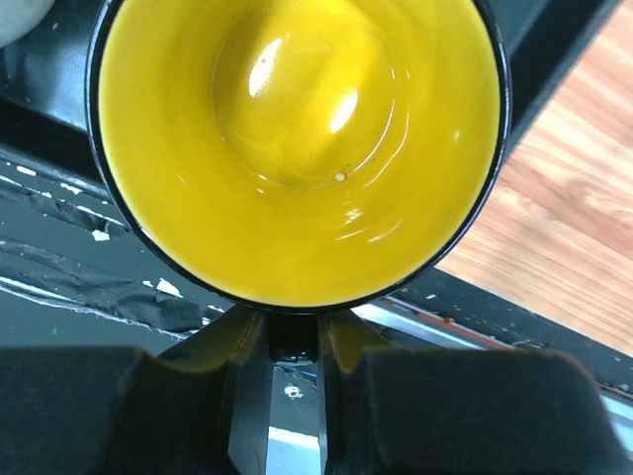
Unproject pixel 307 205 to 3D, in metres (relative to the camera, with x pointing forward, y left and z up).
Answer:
(0.133, 0.002, 0.010)

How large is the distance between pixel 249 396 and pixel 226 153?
8.8cm

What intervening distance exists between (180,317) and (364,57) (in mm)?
167

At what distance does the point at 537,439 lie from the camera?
2.9 cm

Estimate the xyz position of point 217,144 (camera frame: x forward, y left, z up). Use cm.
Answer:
(13.1, 3.3, 3.1)

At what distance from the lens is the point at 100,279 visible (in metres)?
0.202

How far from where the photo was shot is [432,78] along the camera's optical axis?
0.104 meters

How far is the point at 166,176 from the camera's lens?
102 mm

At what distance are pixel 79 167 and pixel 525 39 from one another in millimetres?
199

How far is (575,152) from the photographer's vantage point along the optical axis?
19.9 cm

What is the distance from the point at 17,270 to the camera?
0.194m

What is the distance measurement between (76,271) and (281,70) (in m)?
0.151

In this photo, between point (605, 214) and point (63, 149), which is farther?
point (605, 214)

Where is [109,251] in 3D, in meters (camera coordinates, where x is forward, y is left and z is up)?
(0.196, 0.105, -0.009)

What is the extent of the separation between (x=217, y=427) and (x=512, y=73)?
185 millimetres

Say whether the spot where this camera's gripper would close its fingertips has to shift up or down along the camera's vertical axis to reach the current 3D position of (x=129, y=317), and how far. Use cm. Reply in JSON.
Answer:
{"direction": "down", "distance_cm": 2.6}

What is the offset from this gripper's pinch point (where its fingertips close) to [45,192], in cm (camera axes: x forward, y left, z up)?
(3.0, 12.0, 3.9)

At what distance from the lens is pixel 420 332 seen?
0.245m

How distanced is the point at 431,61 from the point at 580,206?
0.167m

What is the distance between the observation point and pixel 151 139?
0.097 m

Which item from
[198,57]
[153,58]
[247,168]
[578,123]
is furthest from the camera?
[578,123]

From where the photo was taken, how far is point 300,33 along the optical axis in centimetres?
12.5

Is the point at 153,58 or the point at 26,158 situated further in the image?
the point at 26,158

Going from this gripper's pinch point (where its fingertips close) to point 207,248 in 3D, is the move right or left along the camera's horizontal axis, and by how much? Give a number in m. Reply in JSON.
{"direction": "left", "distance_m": 0.022}

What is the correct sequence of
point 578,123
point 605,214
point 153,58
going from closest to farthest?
point 153,58 < point 578,123 < point 605,214

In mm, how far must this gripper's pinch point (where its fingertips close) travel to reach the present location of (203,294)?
86

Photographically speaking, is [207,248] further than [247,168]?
No
